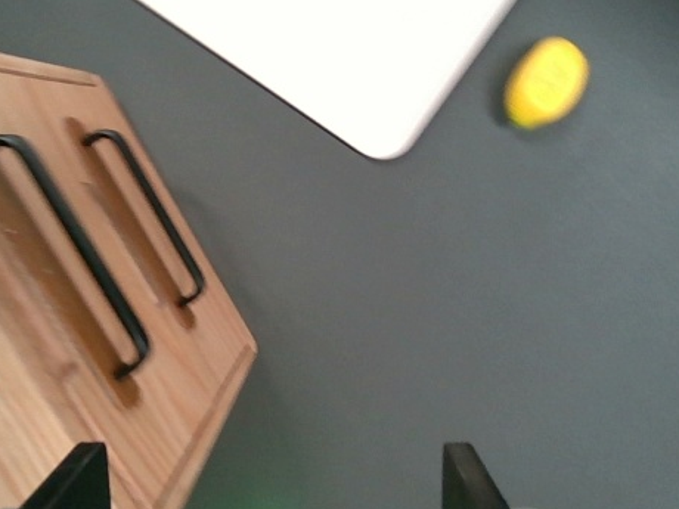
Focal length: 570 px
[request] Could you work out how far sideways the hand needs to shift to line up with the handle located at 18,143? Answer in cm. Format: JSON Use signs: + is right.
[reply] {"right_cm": -16.1}
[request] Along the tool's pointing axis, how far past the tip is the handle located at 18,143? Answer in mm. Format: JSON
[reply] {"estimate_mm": 192}
